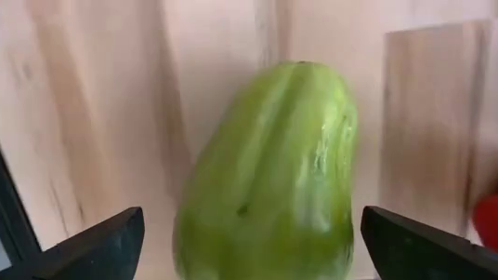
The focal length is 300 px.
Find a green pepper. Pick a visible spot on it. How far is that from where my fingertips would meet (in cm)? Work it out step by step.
Where the fingertips would meet: at (259, 220), depth ≈ 10.9 cm
Green pepper: at (267, 186), depth ≈ 9.1 cm
Ahead = object depth - fingertip depth = 9.1 - 10.9 = -1.8 cm
Right of the fingertips ≈ 0.1 cm
Down from the fingertips ≈ -1.3 cm
Total distance = √(ahead² + right² + down²) = √((-1.8)² + 0.1² + (-1.3)²) = 2.2 cm
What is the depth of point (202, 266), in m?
0.095
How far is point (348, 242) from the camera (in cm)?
10.1
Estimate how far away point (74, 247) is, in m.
0.073
